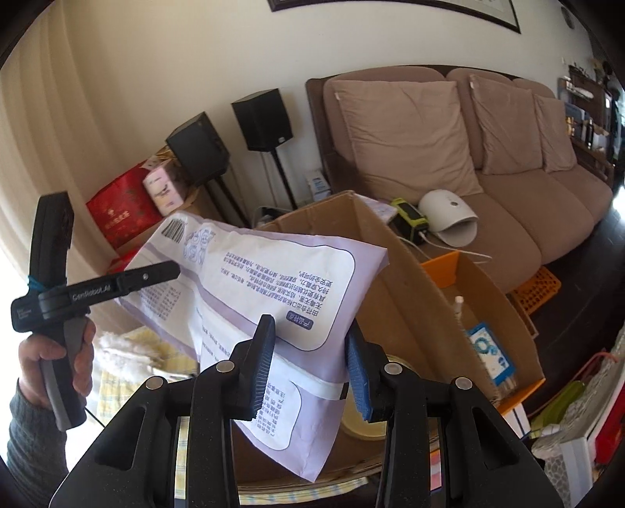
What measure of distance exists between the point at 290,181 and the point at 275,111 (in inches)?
15.74

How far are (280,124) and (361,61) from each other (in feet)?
1.668

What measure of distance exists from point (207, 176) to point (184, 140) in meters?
0.160

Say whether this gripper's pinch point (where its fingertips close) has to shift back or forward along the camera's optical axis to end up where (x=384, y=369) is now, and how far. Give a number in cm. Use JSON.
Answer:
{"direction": "back", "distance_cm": 5.3}

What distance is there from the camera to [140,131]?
2.555 ft

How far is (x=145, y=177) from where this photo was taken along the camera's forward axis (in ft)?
2.142

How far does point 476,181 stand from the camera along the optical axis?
2.593 feet

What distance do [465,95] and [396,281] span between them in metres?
1.044

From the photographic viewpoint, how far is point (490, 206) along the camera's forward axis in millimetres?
718

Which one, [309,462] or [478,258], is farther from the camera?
[478,258]

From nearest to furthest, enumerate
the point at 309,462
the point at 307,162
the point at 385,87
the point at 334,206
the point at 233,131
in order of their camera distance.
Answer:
1. the point at 309,462
2. the point at 334,206
3. the point at 385,87
4. the point at 233,131
5. the point at 307,162

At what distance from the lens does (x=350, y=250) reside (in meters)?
0.123

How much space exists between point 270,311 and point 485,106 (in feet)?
4.094

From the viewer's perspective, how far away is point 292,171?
3.566ft

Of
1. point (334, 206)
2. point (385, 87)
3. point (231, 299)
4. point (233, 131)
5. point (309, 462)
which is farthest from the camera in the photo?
point (233, 131)

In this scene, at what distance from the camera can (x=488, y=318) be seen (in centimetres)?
33.9

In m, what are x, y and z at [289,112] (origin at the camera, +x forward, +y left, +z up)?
(0.912, 0.072, 0.643)

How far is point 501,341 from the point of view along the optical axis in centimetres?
30.0

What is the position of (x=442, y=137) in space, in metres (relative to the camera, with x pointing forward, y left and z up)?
(0.724, -0.521, 0.466)

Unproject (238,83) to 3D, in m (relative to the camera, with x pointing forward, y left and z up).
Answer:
(0.783, 0.283, 0.742)

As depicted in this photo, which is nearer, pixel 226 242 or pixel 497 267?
pixel 226 242

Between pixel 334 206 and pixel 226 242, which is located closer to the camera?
pixel 226 242

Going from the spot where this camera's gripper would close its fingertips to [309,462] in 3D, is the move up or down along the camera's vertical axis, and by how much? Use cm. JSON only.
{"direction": "down", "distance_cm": 8.1}

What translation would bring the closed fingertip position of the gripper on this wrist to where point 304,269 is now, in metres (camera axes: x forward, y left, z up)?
(0.004, 0.002, 0.031)

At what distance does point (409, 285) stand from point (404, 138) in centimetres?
69.5

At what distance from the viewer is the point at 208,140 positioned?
2.206ft

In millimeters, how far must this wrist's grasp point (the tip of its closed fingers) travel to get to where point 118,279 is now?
142
